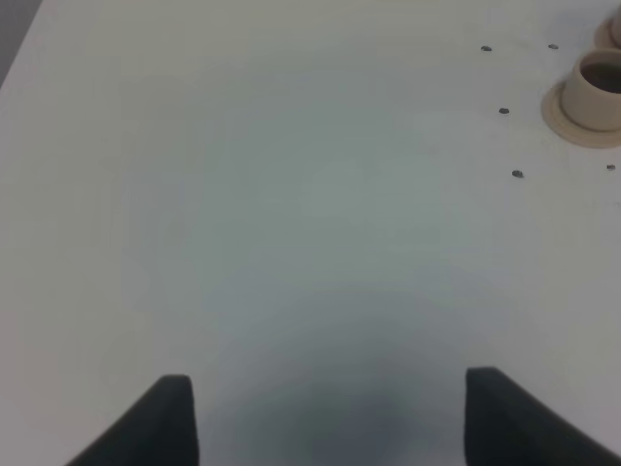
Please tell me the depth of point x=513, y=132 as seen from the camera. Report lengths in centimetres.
40.3 centimetres.
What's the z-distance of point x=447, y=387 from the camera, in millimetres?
293 millimetres.
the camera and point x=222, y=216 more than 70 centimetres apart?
No.
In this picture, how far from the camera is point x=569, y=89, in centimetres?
39.1 centimetres.
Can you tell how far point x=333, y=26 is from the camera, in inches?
18.7 inches.
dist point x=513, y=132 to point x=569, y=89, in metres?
0.042 metres.
